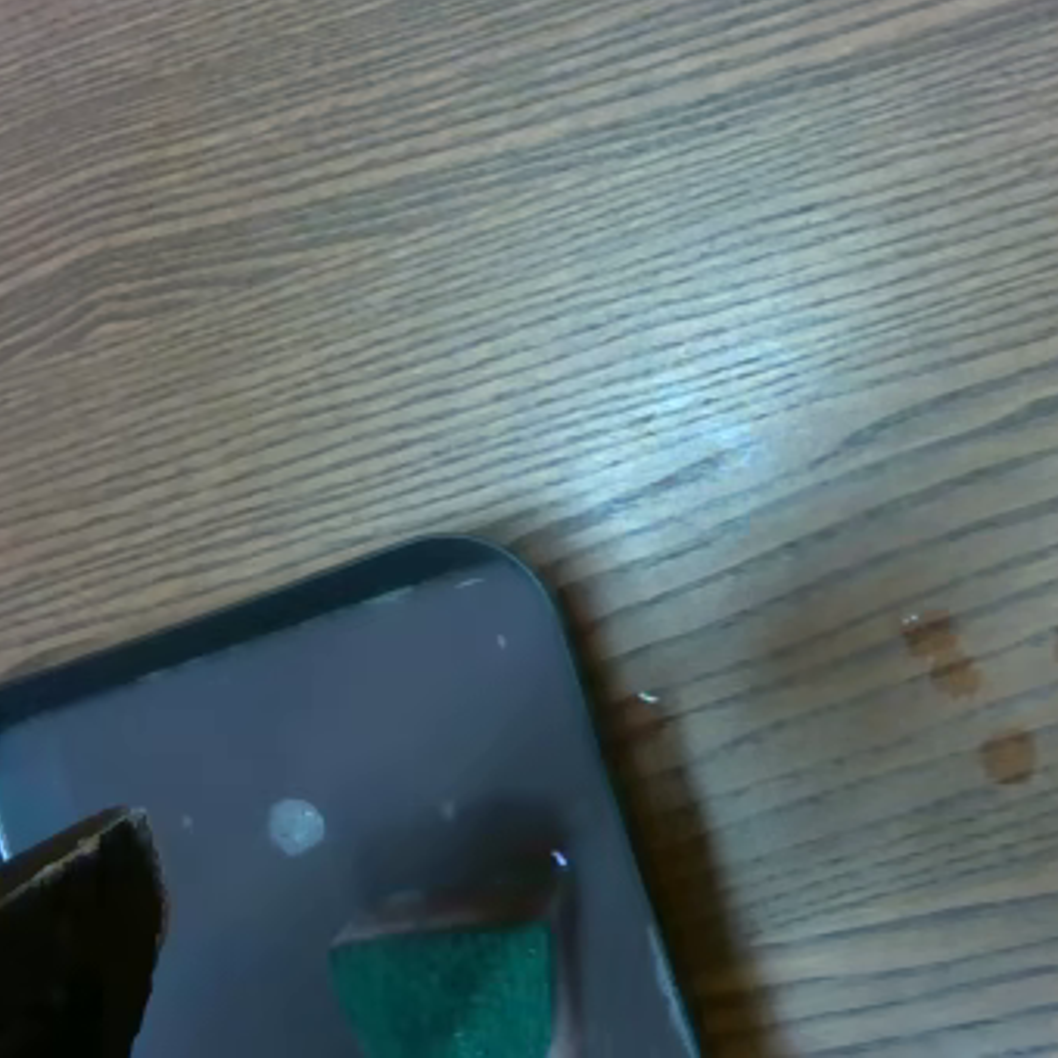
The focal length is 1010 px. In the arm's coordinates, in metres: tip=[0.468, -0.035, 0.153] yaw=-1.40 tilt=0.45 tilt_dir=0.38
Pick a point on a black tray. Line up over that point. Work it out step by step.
Black tray: at (278, 763)
Going straight down, the gripper lands at: (706, 639)
Error right in the image ≈ -0.111 m
Error up in the image ≈ -0.035 m
Image right, in the arm's axes = (cos(yaw), sin(yaw)) = (cos(-1.40), sin(-1.40)) = (0.170, -0.985)
Image up, in the arm's axes = (-sin(yaw), cos(yaw)) = (0.985, 0.170)
Move = error right × image right + error up × image up = -0.111 × (0.170, -0.985) + (-0.035) × (0.985, 0.170) = (-0.053, 0.103) m
New position = tip + move = (0.468, -0.035) + (-0.053, 0.103) = (0.415, 0.068) m
Length of the move = √((-0.053)² + 0.103²) = 0.116 m
Lined up before moving (within 0.02 m)? 0.116 ≥ 0.02, so no
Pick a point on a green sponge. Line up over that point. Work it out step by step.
Green sponge: at (446, 981)
Going straight down, the gripper lands at: (706, 639)
Error right in the image ≈ -0.058 m
Error up in the image ≈ -0.075 m
Image right, in the arm's axes = (cos(yaw), sin(yaw)) = (cos(-1.40), sin(-1.40)) = (0.170, -0.985)
Image up, in the arm's axes = (-sin(yaw), cos(yaw)) = (0.985, 0.170)
Move = error right × image right + error up × image up = -0.058 × (0.170, -0.985) + (-0.075) × (0.985, 0.170) = (-0.084, 0.044) m
New position = tip + move = (0.468, -0.035) + (-0.084, 0.044) = (0.384, 0.009) m
Length of the move = √((-0.084)² + 0.044²) = 0.095 m
Lined up before moving (within 0.02 m)? 0.095 ≥ 0.02, so no
